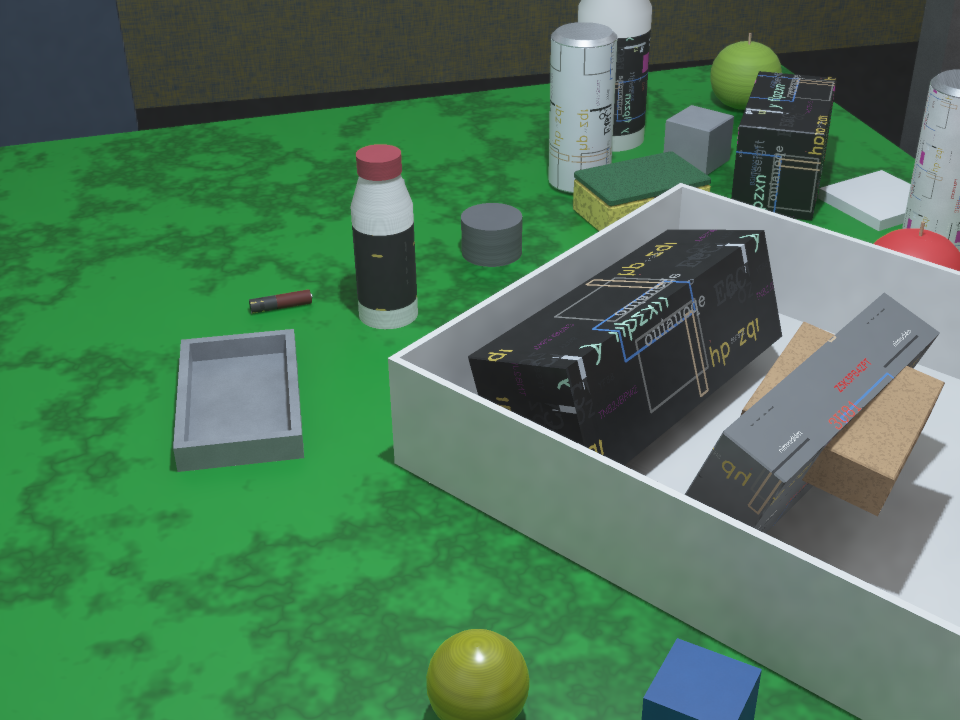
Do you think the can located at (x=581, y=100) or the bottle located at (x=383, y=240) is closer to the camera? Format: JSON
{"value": "bottle"}
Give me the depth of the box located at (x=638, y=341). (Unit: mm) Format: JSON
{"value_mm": 695}
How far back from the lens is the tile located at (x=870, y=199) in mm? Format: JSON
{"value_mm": 1011}
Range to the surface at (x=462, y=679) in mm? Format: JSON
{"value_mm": 544}
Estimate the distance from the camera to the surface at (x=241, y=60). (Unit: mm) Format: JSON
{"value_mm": 3667}
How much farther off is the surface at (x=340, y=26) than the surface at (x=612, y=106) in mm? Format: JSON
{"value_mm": 2658}
